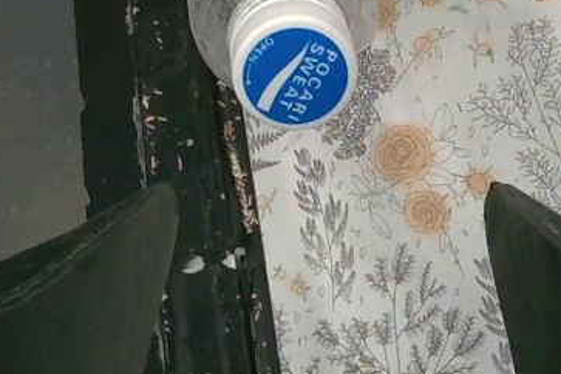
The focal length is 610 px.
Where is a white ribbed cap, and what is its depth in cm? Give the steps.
Position in the image: (292, 51)
Edge pixels: (232, 62), (353, 49)
Apparent span = √((353 - 232)² + (62 - 49)²) = 122 px
Real span ≈ 2.8 cm
Depth = focal length × real span / apparent span = 610 × 2.8 / 122 = 14.0 cm
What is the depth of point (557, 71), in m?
0.384
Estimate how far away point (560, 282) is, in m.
0.099
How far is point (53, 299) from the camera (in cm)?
8.5
